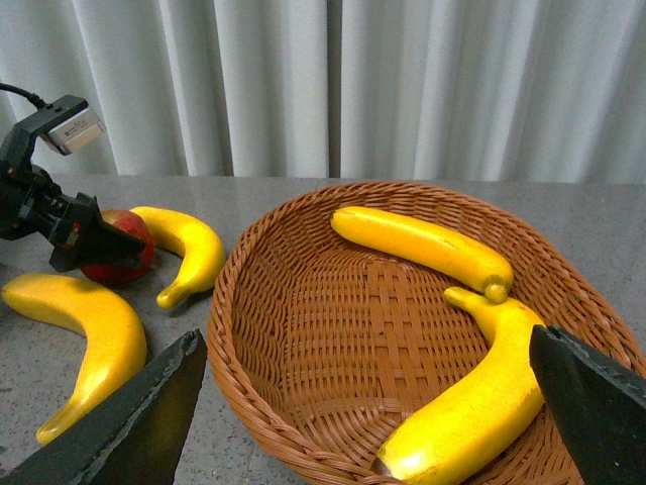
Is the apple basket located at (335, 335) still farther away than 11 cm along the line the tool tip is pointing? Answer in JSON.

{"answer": true}

